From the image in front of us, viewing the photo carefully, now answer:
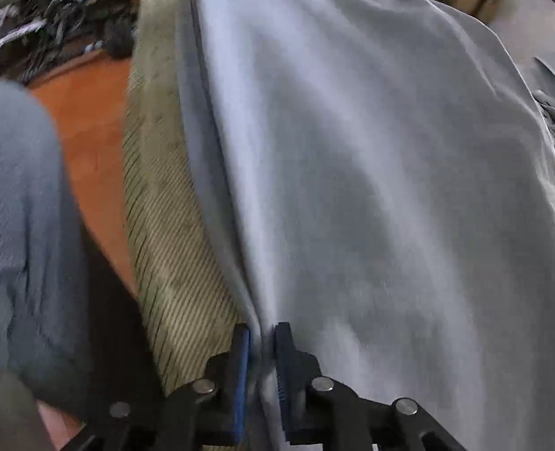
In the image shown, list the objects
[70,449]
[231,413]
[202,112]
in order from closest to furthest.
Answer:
[70,449]
[231,413]
[202,112]

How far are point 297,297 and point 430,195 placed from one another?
9.4 centimetres

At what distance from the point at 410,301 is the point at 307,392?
70mm

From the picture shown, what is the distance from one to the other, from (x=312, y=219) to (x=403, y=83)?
13.1 cm

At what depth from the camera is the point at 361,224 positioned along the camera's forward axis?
0.126m

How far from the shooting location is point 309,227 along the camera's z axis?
126 millimetres

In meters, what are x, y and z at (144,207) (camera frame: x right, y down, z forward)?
(-0.072, -0.012, 0.139)

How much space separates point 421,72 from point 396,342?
0.609 feet

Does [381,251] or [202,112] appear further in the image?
[202,112]

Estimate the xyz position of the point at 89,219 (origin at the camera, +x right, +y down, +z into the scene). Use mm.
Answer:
(-453, -29, 555)

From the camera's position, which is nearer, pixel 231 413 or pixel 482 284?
pixel 231 413

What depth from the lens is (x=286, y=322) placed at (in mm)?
105

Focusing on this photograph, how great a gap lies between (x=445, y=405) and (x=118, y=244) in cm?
62.9

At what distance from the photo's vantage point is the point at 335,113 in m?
0.150

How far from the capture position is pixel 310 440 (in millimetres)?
57

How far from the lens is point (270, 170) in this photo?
0.134 m

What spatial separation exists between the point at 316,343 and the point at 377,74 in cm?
17.9

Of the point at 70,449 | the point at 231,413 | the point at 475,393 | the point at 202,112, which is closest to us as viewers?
the point at 70,449

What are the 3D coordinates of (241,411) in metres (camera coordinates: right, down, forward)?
(-0.010, 0.051, 0.063)

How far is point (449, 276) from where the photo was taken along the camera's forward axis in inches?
4.66

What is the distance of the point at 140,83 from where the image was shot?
0.188m

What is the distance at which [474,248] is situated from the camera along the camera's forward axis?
12.3 cm

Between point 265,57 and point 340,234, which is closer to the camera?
point 340,234
